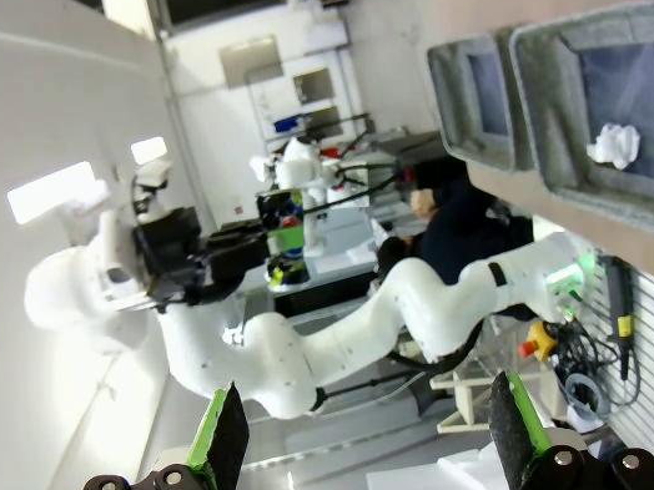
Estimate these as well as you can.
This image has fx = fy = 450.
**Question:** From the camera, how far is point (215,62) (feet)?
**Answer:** ~17.8 feet

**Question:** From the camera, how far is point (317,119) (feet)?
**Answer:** ~18.5 feet

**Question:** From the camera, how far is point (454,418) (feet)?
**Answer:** ~8.6 feet

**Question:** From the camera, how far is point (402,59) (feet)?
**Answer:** ~12.1 feet

